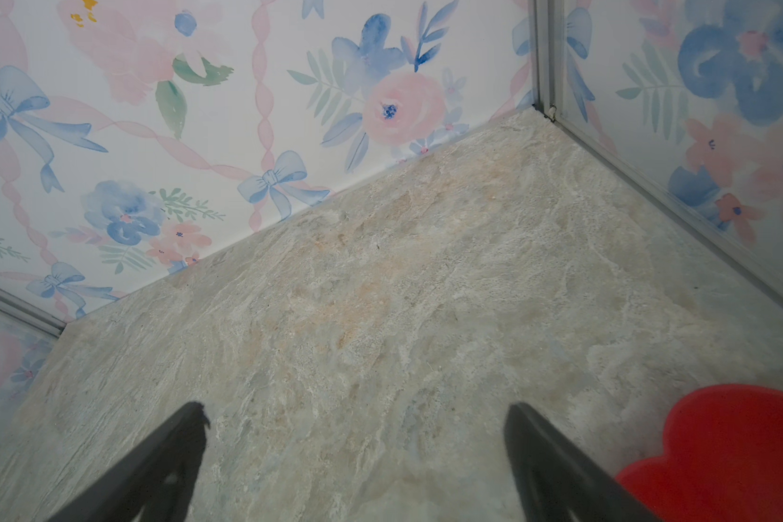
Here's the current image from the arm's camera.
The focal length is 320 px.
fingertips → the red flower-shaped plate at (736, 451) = 28 cm.
